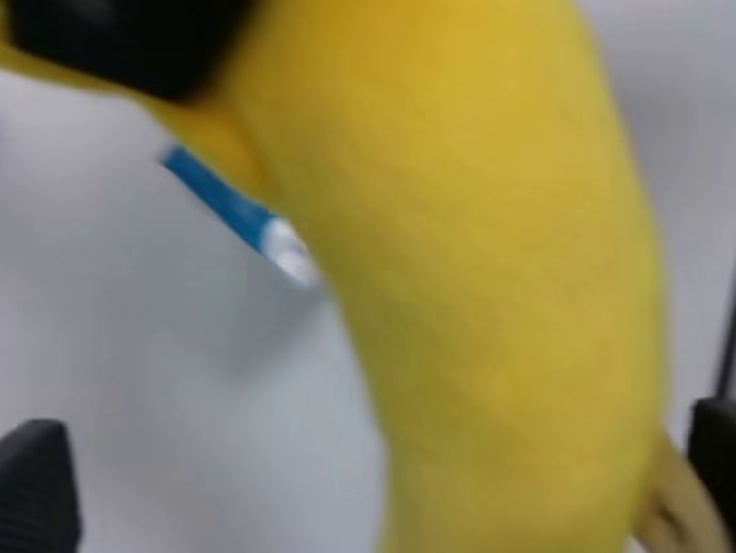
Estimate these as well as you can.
which one is more distant point 654,105 or point 274,231 point 654,105
the camera and point 709,9 less than 600 mm apart? Yes.
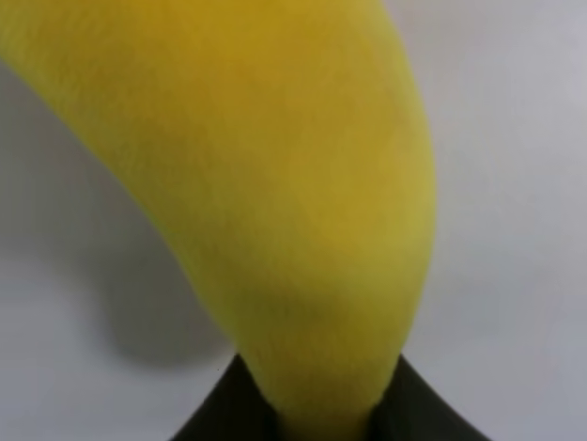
which one is more distant point 476,157 or point 413,407 point 476,157
the camera and point 560,34 less than 70 mm apart? No.
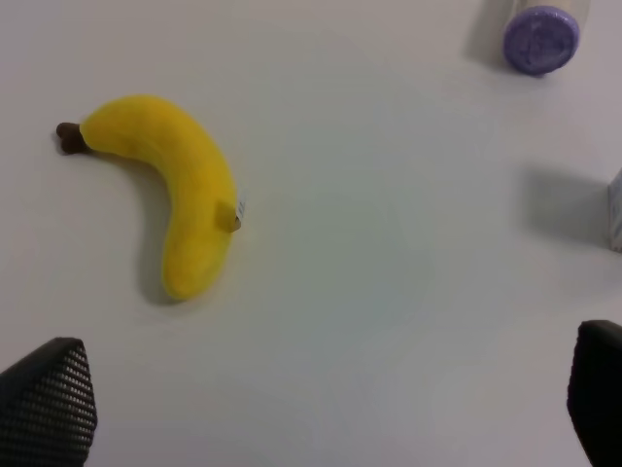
which one is more distant point 263,251 or point 453,75 point 453,75
the camera and point 288,352 less than 200 mm apart? No.
